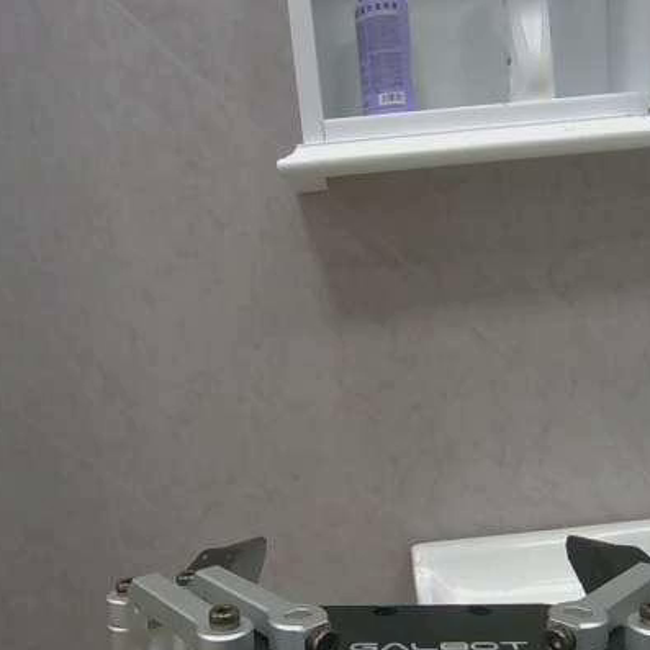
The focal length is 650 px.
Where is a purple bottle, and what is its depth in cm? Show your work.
Location: (383, 51)
Edges: (359, 58), (410, 54)
Apparent size = √((410 − 359)² + (58 − 54)²) = 51 px
Physical size ≈ 4.1 cm
Distance = focal length × physical size ÷ apparent size = 650 × 4.1 ÷ 51 = 52.3 cm
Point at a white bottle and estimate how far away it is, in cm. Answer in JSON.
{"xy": [529, 40], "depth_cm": 51.1}
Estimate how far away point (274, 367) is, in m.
0.646
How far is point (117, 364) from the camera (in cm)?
64.1
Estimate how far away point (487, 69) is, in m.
0.589
